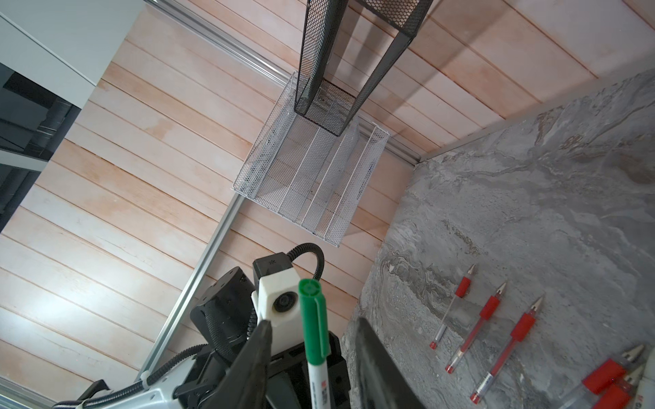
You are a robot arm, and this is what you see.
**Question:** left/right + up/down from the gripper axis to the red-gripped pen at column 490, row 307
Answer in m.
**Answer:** Go 0.227 metres to the right and 0.160 metres down.

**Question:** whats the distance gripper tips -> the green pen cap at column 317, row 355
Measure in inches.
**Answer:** Around 0.5 inches, I'd say.

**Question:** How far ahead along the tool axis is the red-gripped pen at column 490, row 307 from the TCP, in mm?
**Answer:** It's 148 millimetres.

